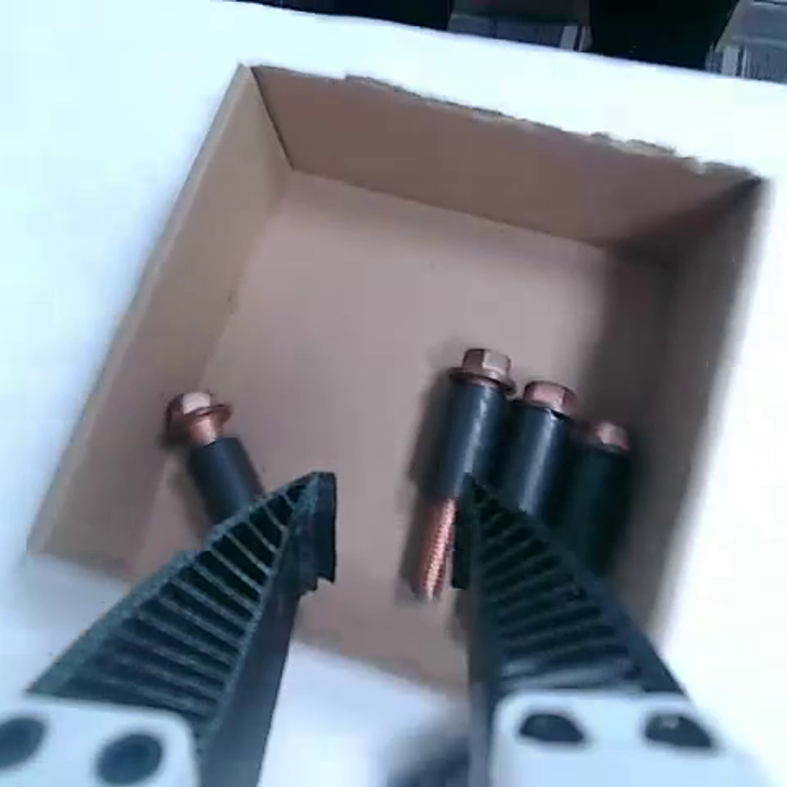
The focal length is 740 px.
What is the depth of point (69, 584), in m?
0.228
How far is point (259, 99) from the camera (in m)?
0.229
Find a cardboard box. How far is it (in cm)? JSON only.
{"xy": [364, 230], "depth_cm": 25.2}
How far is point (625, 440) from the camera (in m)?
0.208
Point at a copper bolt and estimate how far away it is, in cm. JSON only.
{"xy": [197, 418], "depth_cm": 22.3}
